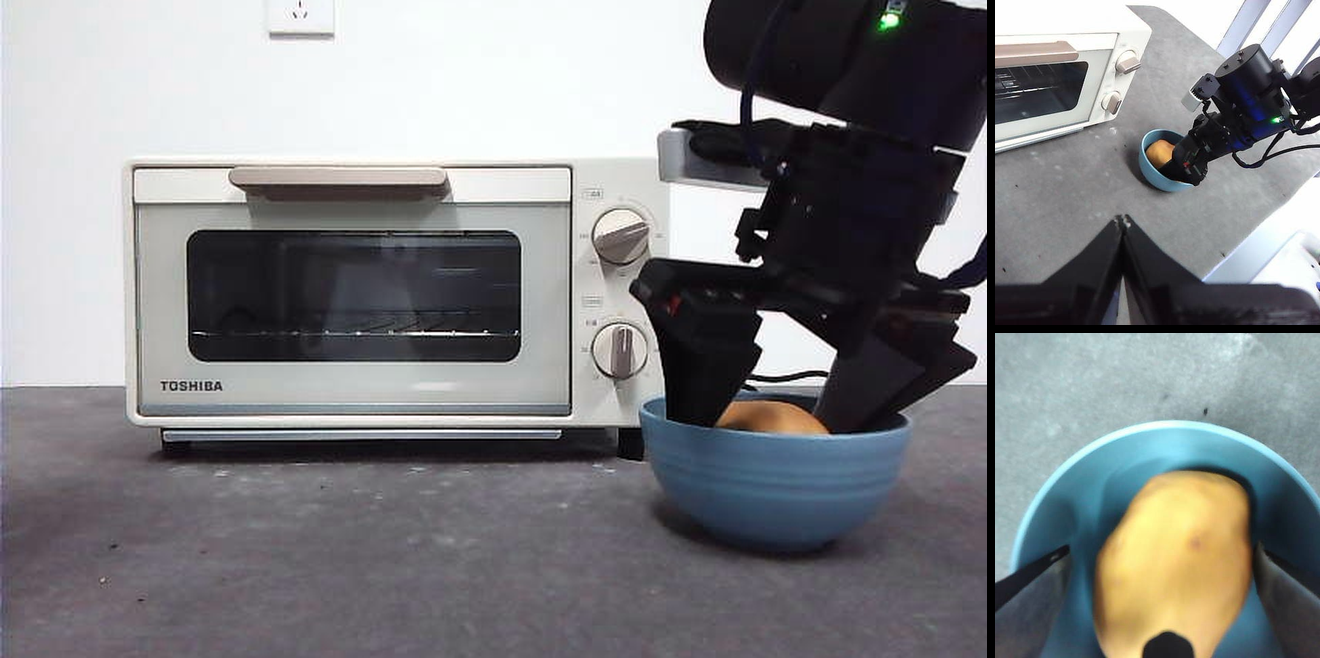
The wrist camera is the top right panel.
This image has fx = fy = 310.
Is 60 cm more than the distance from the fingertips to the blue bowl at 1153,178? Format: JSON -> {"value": true}
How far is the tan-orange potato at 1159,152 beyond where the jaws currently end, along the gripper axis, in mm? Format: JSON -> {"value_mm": 378}
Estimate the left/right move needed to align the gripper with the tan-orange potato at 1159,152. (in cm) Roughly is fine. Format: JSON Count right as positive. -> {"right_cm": 6}
